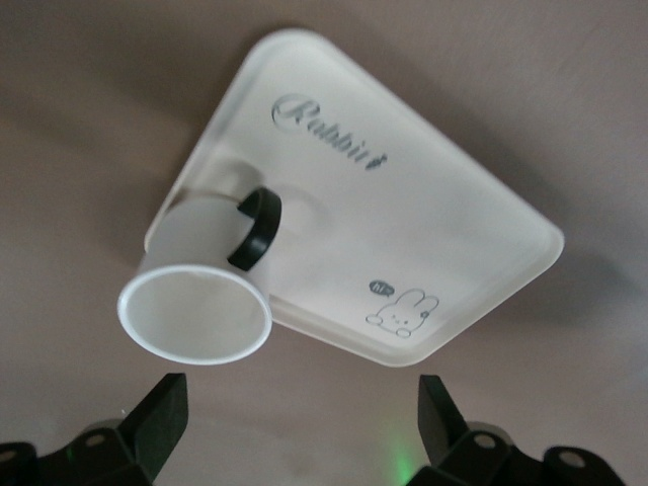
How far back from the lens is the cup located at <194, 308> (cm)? 29.9 centimetres
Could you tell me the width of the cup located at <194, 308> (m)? 0.078 metres
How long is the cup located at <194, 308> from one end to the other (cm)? 11.9 centimetres
